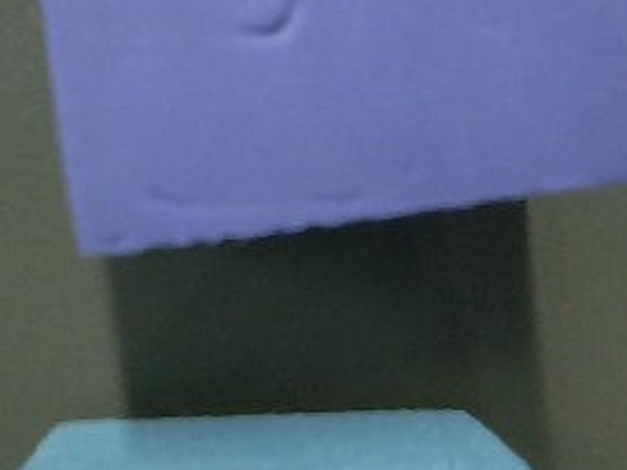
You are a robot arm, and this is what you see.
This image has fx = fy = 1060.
distance from the spot at (383, 270) to the spot at (28, 245) (centimetres): 5.4
distance from the spot at (549, 1) to the spot at (231, 296) (centimetres): 7.6
distance from the spot at (10, 17) to the spot at (280, 157) (centimetres): 7.4
the spot at (10, 17)/the spot at (280, 157) closer to camera: spot at (280, 157)
farther one between the spot at (319, 49) and the spot at (231, 296): spot at (231, 296)
